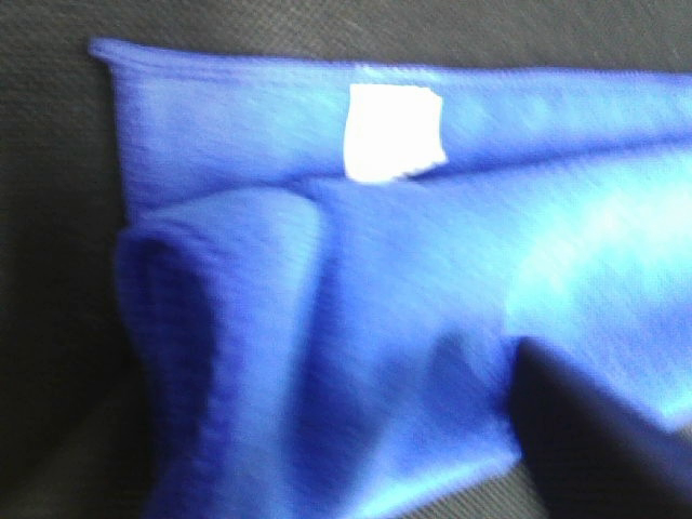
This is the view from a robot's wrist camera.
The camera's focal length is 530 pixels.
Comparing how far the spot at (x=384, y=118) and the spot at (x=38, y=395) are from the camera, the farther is the spot at (x=384, y=118).
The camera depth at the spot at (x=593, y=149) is 175 mm.
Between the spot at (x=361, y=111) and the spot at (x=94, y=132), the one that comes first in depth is the spot at (x=94, y=132).
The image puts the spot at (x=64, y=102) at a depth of 106 mm.
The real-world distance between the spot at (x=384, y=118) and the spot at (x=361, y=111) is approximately 7 mm.
